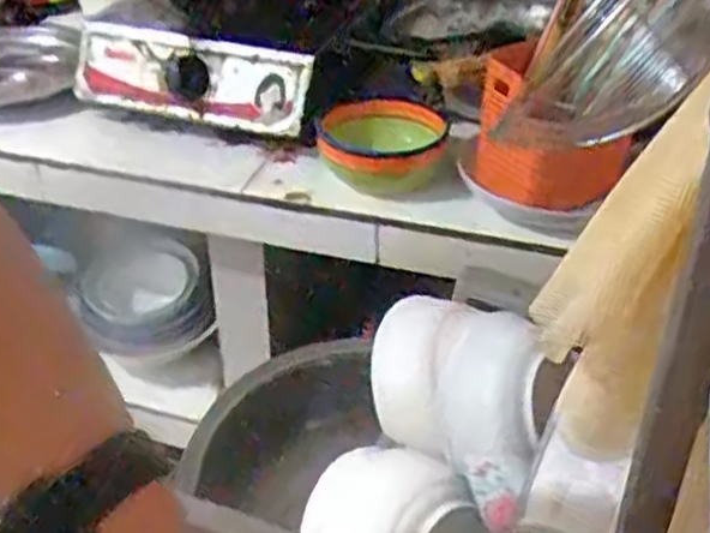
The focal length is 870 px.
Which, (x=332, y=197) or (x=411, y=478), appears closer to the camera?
(x=411, y=478)

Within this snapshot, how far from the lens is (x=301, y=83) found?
0.892 metres

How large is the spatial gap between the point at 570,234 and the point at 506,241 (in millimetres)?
60

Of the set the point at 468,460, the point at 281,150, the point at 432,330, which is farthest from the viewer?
the point at 281,150

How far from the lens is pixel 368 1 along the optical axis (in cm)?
91.5

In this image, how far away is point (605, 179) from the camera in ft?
2.676

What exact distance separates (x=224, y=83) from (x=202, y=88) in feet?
0.093

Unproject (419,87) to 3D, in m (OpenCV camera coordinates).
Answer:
(0.066, -0.186, 0.900)

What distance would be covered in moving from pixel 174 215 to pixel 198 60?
0.167 meters

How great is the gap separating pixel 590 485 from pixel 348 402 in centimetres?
33.1

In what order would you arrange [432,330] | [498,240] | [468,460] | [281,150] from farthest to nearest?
[281,150], [498,240], [432,330], [468,460]

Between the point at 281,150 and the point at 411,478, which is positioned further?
the point at 281,150

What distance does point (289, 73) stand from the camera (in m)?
0.892

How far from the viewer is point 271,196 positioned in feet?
2.949

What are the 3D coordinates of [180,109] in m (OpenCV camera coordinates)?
(-0.187, -0.168, 0.936)

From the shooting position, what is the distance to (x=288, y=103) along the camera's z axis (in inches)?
35.55

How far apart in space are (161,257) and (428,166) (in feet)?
1.438

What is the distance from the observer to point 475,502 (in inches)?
22.13

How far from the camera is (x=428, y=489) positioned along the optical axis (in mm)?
594

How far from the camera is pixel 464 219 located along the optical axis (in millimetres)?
832

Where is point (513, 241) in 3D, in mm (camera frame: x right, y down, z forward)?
(149, -23, 813)

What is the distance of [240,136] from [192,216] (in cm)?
10.3

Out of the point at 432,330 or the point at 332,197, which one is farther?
the point at 332,197
